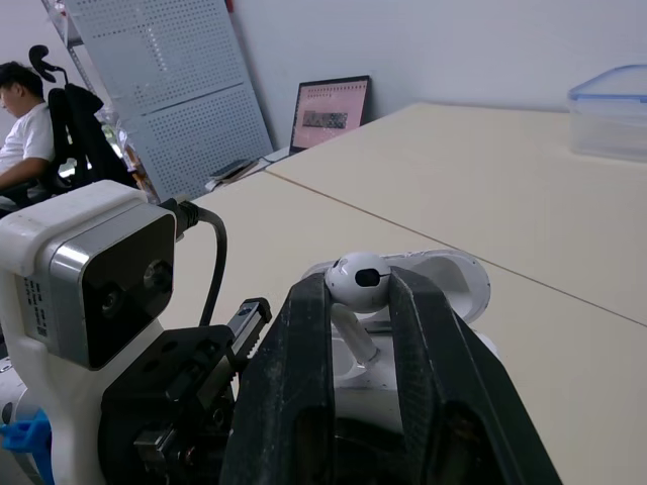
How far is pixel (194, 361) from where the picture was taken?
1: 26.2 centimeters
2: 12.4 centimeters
2
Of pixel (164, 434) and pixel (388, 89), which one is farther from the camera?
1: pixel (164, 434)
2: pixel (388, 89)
2
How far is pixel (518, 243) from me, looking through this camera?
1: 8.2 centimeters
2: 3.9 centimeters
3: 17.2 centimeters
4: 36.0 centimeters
4
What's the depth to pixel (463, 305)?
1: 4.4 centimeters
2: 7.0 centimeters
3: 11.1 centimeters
3
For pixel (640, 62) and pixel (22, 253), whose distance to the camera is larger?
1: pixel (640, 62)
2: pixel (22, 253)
1
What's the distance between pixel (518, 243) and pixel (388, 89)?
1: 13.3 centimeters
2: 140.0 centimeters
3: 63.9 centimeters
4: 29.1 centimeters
3
